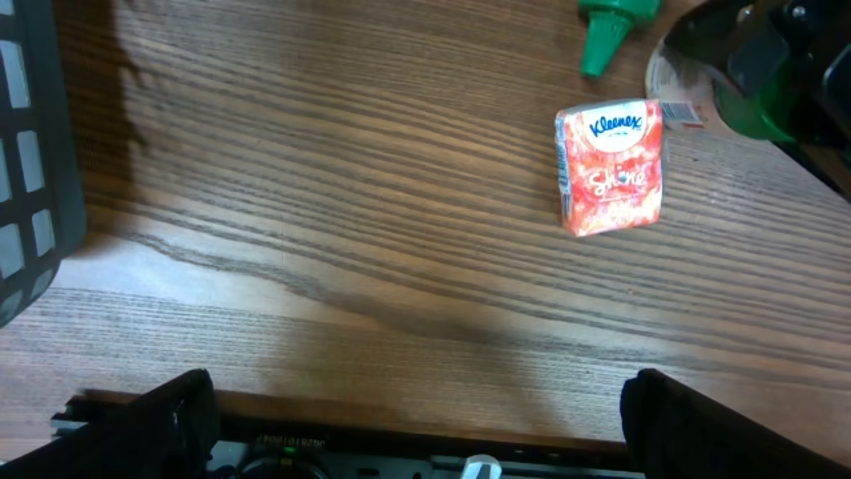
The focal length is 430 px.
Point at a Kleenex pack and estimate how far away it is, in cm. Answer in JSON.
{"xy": [612, 166], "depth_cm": 24.3}
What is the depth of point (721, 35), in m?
0.181
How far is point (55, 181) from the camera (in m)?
0.209
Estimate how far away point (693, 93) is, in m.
0.220
